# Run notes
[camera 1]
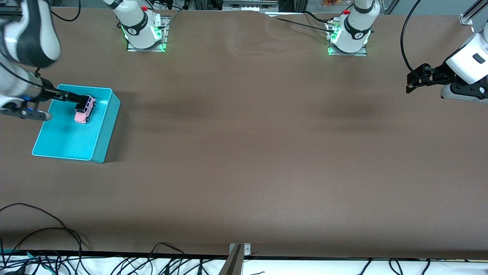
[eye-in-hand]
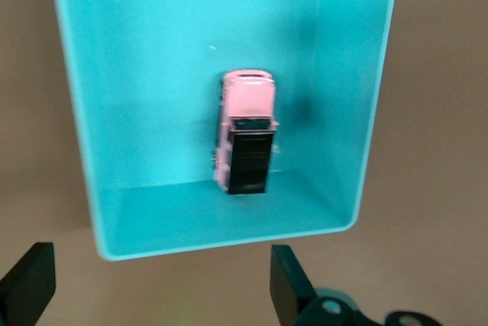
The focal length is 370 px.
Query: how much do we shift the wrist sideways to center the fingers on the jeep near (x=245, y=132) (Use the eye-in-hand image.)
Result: right: 2.6 in
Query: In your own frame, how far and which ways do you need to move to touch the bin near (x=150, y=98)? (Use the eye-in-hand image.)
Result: left: 1.1 in, then up: 2.2 in, then forward: 8.9 in
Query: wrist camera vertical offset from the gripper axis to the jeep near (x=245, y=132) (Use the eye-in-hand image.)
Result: up: 0.9 in
